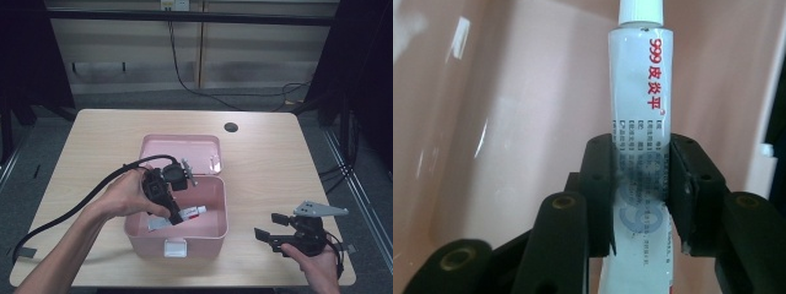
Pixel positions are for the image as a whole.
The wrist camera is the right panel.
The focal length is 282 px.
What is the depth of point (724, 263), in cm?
7.1
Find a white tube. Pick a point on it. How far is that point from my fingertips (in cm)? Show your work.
Where the fingertips would meet: at (638, 155), depth ≈ 11.2 cm
White tube: at (638, 107), depth ≈ 9.4 cm
Forward = object depth - fingertip depth = 9.4 - 11.2 = -1.8 cm
Right of the fingertips ≈ -0.2 cm
Down from the fingertips ≈ -1.7 cm
Total distance = sqrt(forward^2 + right^2 + down^2) = sqrt((-1.8)^2 + (-0.2)^2 + (-1.7)^2) = 2.5 cm
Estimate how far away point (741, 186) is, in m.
0.115
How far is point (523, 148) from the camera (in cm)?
20.9
